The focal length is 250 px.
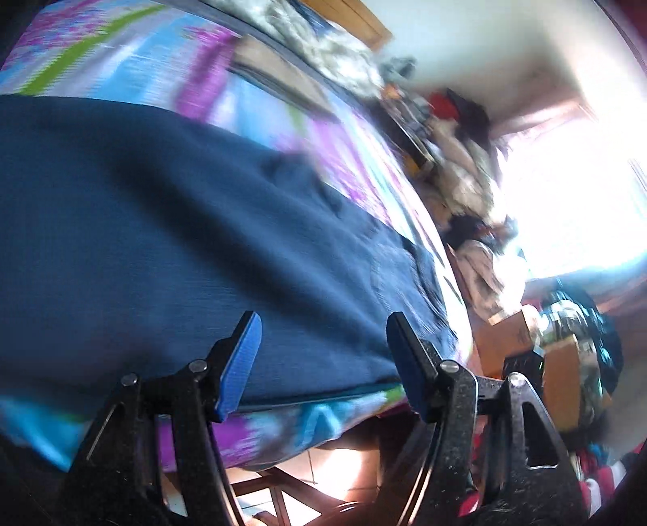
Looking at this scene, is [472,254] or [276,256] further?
[472,254]

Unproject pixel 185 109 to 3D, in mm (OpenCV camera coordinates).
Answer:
(-151, -170, 212)

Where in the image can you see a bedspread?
(133, 73)

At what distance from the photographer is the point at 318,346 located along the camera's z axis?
18.2cm

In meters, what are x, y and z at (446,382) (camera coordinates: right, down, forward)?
(0.041, 0.039, 0.066)

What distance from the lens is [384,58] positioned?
4.490 ft

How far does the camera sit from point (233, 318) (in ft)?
0.485

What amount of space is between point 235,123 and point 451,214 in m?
1.651

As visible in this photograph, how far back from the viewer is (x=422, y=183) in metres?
1.716

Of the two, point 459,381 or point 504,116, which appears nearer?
point 459,381

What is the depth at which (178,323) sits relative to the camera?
0.396ft

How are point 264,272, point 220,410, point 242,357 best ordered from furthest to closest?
point 264,272, point 242,357, point 220,410

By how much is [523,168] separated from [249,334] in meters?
2.379

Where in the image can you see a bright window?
(565, 202)

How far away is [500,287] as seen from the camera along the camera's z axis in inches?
45.15

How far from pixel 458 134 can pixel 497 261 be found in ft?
3.652

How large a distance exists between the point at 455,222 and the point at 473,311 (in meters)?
0.715

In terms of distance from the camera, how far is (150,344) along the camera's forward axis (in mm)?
103

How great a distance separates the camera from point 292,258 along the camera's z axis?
20.1 cm
